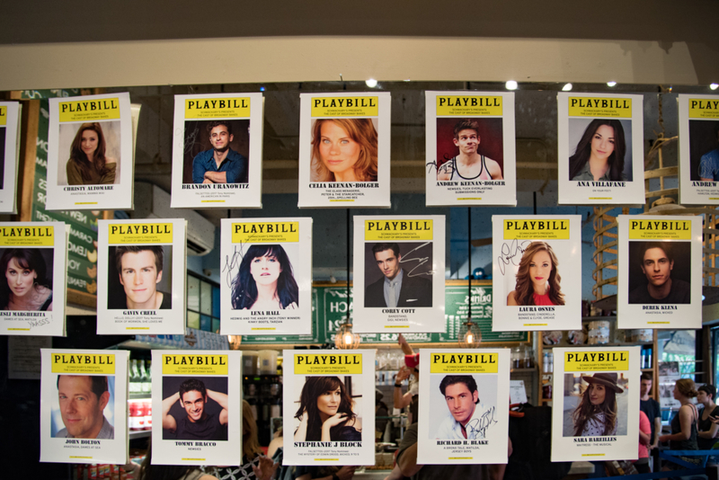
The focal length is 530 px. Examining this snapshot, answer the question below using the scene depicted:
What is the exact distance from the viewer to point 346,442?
5.16ft

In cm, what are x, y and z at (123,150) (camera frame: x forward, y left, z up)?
(166, 74, 28)

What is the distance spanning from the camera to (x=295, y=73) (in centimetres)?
174

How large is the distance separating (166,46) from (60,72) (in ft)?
1.19

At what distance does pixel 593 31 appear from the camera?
1.74 metres

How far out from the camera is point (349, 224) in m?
1.62

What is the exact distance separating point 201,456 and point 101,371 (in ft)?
1.33

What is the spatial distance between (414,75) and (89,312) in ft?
4.12

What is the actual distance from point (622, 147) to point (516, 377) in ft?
2.50

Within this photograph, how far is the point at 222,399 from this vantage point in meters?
1.60

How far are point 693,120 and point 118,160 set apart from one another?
70.4 inches

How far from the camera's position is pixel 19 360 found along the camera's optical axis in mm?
1685

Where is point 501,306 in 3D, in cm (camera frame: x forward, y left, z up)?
(155, -42, -19)

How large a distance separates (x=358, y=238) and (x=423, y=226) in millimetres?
201

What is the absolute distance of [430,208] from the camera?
5.28 feet

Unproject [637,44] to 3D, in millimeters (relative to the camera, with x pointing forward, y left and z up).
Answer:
(1732, -905, 636)

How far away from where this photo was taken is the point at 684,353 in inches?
62.2

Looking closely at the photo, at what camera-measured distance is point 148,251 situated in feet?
5.29
